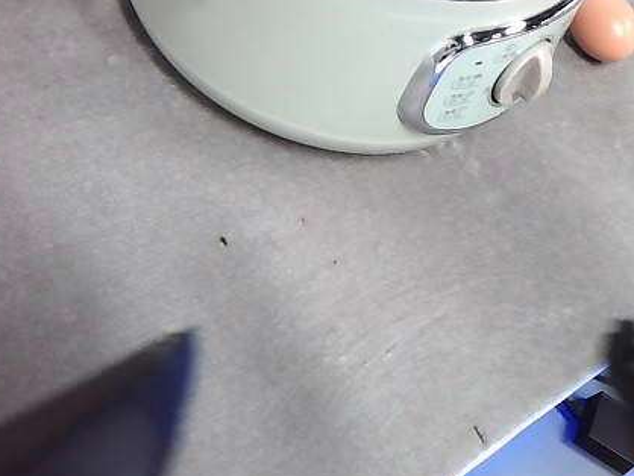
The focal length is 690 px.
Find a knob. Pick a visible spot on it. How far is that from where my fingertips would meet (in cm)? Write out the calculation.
Where the fingertips would meet: at (403, 345), depth ≈ 13.3 cm
Knob: at (525, 78), depth ≈ 34.7 cm
Forward = object depth - fingertip depth = 34.7 - 13.3 = 21.4 cm
Right of the fingertips ≈ 6.1 cm
Down from the fingertips ≈ -9.2 cm
Distance = √(forward² + right² + down²) = √(21.4² + 6.1² + (-9.2)²) = 24.1 cm
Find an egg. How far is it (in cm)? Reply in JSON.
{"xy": [607, 23], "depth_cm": 48.8}
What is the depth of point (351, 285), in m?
0.357
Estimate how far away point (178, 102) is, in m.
0.378
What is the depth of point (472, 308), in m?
0.373
